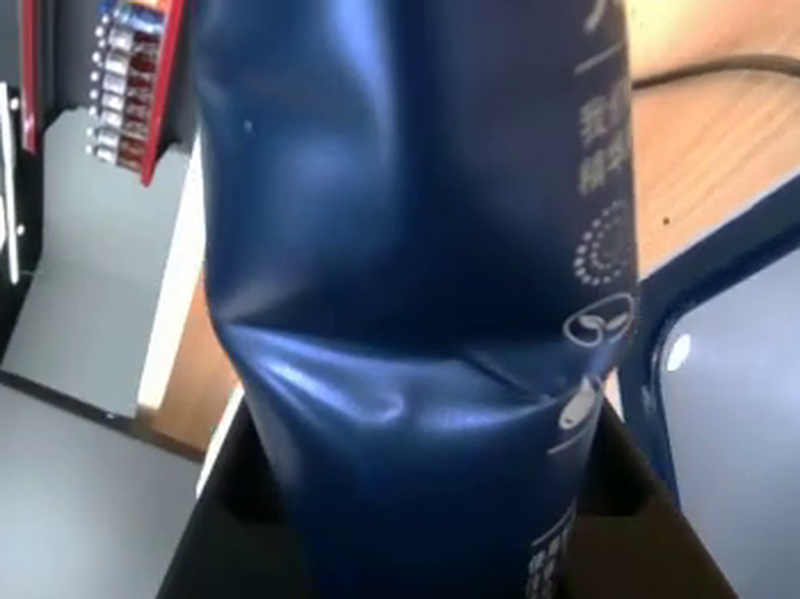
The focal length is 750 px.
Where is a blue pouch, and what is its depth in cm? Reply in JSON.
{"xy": [414, 85], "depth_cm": 4.7}
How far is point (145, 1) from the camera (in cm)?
185.9
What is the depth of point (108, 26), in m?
1.915
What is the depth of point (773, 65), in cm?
25.2
